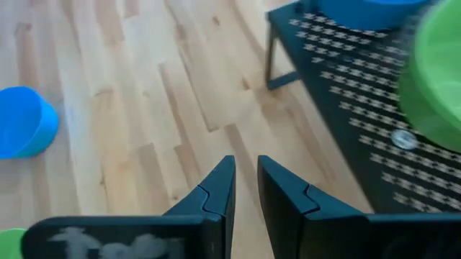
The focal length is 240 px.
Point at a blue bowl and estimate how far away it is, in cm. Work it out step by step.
Position in the image: (29, 119)
Edge pixels: (29, 88), (29, 157)
Apparent size = 157 − 88 = 69 px
Real size ≈ 11.0 cm
Depth = focal length × real size / apparent size = 240 × 11.0 / 69 = 38.3 cm
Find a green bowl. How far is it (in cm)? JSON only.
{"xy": [429, 83], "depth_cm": 14.5}
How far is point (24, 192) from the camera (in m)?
0.365
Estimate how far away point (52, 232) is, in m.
0.033
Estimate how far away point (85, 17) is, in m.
0.467
